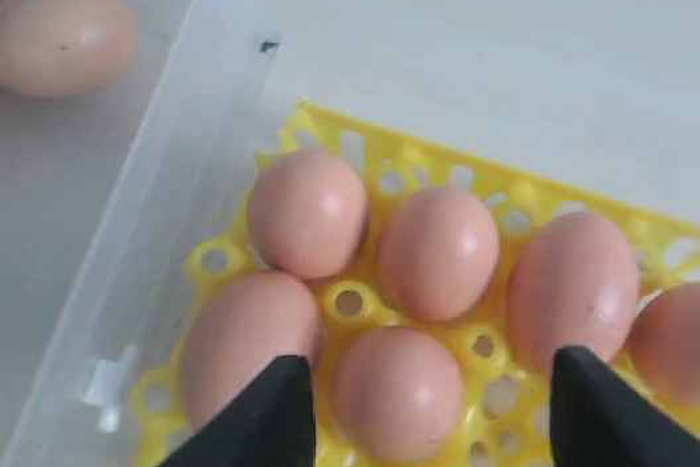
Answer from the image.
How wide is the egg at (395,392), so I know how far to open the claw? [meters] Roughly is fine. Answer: roughly 0.04 meters
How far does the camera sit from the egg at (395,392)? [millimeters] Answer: roughly 190 millimeters
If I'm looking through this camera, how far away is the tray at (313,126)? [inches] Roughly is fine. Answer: roughly 10 inches
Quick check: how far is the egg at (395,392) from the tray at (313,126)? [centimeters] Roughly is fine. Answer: roughly 12 centimeters
